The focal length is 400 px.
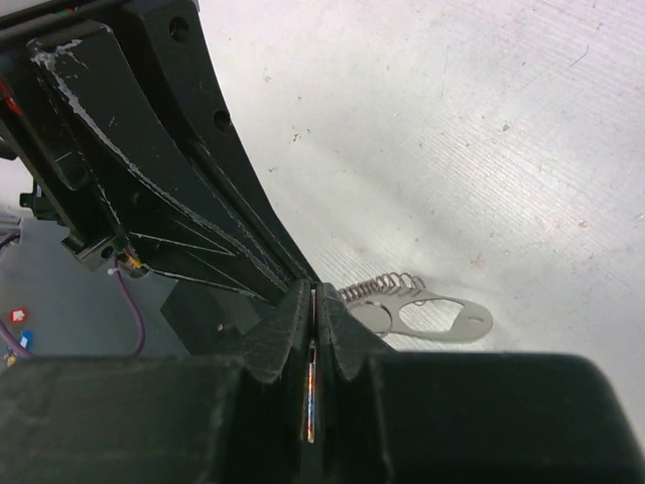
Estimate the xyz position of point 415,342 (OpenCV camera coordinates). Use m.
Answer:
(0.081, 0.086, 0.336)

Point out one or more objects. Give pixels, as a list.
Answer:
- short silvery chain (381, 287)

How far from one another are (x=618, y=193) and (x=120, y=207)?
31.3 centimetres

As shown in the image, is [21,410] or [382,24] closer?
[21,410]

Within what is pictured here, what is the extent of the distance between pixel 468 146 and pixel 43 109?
297 millimetres

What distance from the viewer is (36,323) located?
62.2 centimetres

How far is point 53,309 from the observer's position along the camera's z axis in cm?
60.2

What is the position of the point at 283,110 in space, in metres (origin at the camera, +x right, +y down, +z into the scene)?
(-0.039, -0.140, 0.425)

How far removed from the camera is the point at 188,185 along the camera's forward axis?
13.6 centimetres

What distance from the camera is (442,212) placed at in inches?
13.17

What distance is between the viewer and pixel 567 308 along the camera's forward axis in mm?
285

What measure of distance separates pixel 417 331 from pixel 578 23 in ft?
0.882

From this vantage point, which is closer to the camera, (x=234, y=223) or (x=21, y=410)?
(x=21, y=410)

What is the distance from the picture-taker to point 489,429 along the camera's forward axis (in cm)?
3.0

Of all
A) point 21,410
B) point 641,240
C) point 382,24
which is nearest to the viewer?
point 21,410

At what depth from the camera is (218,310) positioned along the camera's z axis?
443 mm

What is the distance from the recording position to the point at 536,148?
0.303m

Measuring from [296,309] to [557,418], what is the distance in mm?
85
